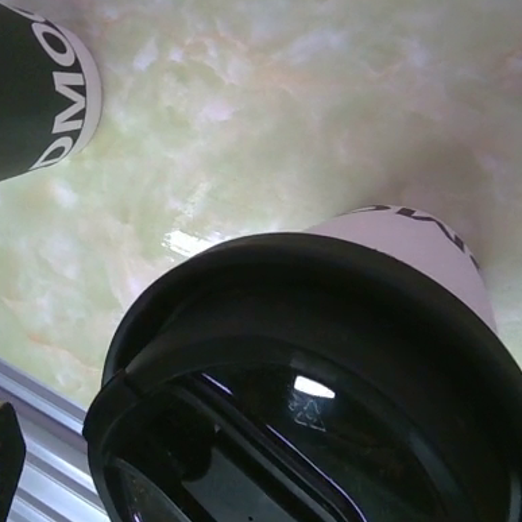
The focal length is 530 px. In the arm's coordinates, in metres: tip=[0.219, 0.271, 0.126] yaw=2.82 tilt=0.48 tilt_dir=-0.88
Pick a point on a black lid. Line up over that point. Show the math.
Black lid: pixel (401, 336)
Where the gripper would land: (279, 421)
Offset right in the image ≈ 0.020 m
Offset up in the image ≈ 0.018 m
Image right, in the arm's axes = (cos(yaw), sin(yaw)) = (cos(2.82), sin(2.82)) = (-0.949, 0.316)
Image up, in the arm's axes = (-sin(yaw), cos(yaw)) = (-0.316, -0.949)
Move = offset right × image right + offset up × image up = 0.020 × (-0.949, 0.316) + 0.018 × (-0.316, -0.949) = (-0.025, -0.011) m
Target = tip + move = (0.219, 0.271) + (-0.025, -0.011) = (0.194, 0.260) m
Length of the move = √((-0.025)² + (-0.011)²) = 0.027 m
Lined up before the move (within 0.02 m)? 0.027 ≥ 0.02, so no
